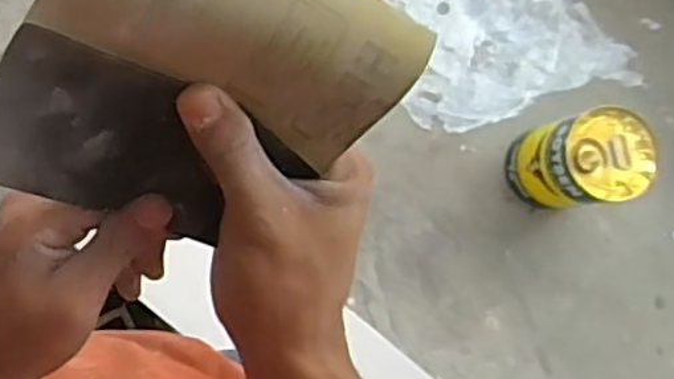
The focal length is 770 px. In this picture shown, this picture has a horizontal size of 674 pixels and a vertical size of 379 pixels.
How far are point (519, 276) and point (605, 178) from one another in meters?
0.289

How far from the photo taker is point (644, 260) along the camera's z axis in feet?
5.698

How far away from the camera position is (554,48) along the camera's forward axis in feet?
5.709

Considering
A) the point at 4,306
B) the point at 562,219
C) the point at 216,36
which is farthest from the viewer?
the point at 562,219

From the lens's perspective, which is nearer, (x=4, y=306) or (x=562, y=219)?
(x=4, y=306)

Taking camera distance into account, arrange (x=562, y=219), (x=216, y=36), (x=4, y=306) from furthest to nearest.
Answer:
(x=562, y=219) → (x=4, y=306) → (x=216, y=36)

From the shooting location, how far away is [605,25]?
1817 mm

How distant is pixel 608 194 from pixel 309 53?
1266 mm

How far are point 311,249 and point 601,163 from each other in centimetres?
123.1

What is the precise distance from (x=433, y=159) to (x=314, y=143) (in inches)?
51.42

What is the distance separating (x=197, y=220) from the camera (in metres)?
0.349

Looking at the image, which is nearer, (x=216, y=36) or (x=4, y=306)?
(x=216, y=36)

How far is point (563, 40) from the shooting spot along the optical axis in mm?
1754

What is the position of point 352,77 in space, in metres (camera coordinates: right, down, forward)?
(0.004, -0.042, 0.302)

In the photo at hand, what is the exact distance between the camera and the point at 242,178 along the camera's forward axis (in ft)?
1.015

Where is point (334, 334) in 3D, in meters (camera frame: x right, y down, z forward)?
(-0.003, 0.066, 0.355)

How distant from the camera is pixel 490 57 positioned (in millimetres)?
1682

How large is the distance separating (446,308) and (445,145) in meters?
0.323

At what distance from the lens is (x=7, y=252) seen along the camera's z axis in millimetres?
322

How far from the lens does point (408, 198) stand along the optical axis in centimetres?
158.6

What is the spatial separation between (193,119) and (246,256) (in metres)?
0.063

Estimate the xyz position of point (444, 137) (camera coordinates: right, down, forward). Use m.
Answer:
(0.199, -0.104, 1.629)
